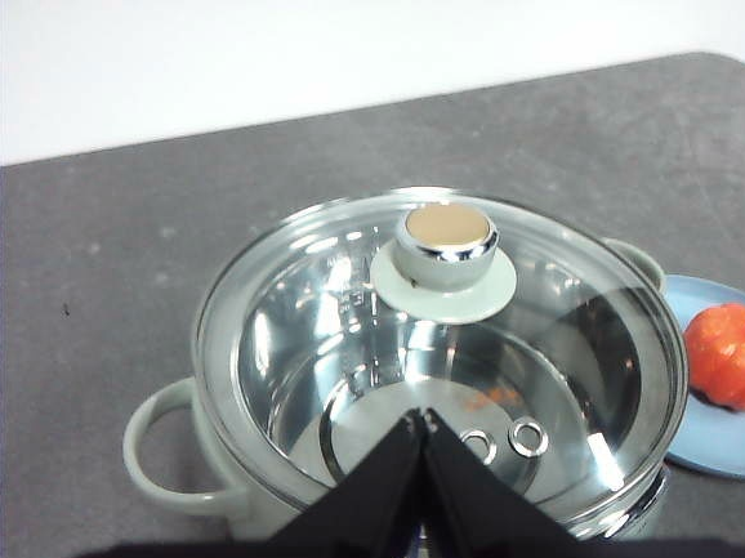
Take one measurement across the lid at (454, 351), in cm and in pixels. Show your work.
Real size ≈ 23.8 cm
Edges: (195, 337), (684, 365)
Size in pixels = √((684 − 195)² + (365 − 337)²) = 490 px
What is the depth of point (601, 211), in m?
0.632
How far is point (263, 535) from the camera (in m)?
0.258
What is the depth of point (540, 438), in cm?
36.2
